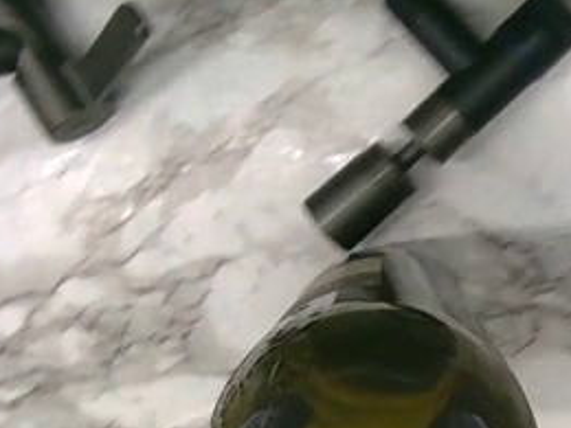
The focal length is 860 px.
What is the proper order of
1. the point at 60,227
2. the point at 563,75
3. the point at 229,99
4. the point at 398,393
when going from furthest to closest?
the point at 60,227 > the point at 229,99 > the point at 563,75 > the point at 398,393

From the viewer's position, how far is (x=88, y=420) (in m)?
0.416

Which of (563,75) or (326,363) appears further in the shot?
(563,75)

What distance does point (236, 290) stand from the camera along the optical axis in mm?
388

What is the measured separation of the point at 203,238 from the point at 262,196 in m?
0.034

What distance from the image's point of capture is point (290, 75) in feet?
1.220

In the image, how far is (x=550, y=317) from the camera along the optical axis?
0.347 metres

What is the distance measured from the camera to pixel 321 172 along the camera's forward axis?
14.62 inches

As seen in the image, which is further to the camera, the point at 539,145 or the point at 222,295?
the point at 222,295

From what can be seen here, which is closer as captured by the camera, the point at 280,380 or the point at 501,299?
the point at 280,380

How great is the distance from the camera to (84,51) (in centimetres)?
39.6

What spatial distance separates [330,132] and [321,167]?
15mm

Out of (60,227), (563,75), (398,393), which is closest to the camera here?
(398,393)

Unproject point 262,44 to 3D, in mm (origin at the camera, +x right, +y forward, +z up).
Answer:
(-8, 375, 70)

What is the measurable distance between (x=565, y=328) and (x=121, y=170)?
8.09 inches

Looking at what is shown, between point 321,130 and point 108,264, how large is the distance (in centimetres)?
11.7

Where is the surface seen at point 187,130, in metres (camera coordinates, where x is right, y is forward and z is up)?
(-0.041, 0.388, 0.035)

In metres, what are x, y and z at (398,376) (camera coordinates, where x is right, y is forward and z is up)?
(0.021, 0.161, -0.031)

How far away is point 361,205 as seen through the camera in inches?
13.56

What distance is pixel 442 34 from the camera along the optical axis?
1.089 ft

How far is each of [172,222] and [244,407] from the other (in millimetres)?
229

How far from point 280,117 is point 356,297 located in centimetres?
18.7

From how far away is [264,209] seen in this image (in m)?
0.381
